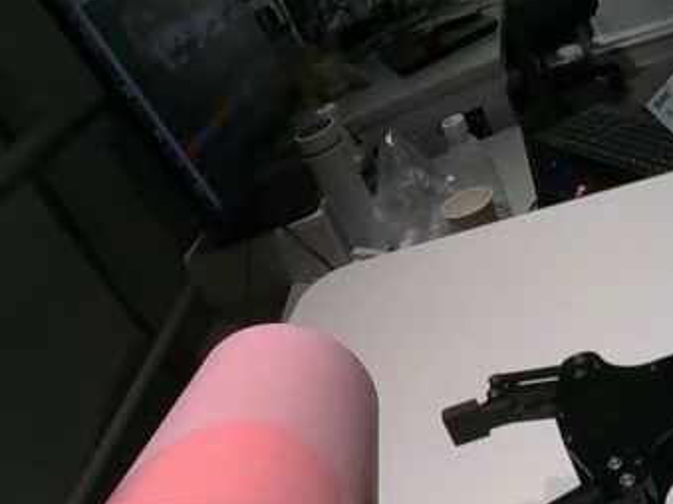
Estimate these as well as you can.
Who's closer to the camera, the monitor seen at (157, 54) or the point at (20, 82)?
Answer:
monitor seen at (157, 54)
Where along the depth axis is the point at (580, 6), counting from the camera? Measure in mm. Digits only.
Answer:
2795
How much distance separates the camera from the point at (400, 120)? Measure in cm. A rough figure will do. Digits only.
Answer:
154
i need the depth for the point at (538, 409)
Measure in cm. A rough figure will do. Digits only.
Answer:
35
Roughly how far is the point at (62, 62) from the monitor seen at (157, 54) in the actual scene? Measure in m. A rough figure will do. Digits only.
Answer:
0.59
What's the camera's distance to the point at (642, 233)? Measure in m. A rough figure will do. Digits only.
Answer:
0.64
